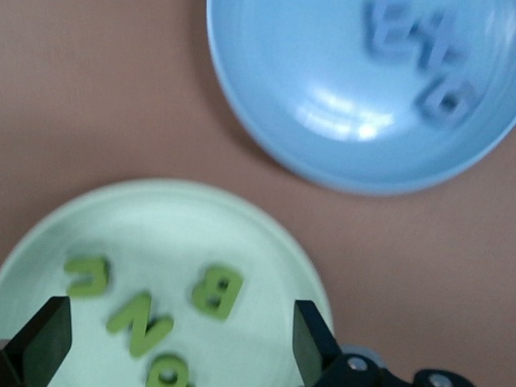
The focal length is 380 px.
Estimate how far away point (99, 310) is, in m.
0.211
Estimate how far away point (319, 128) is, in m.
0.211
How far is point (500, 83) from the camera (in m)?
0.209
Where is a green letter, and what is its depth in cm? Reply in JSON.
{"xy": [148, 331], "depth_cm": 20.8}
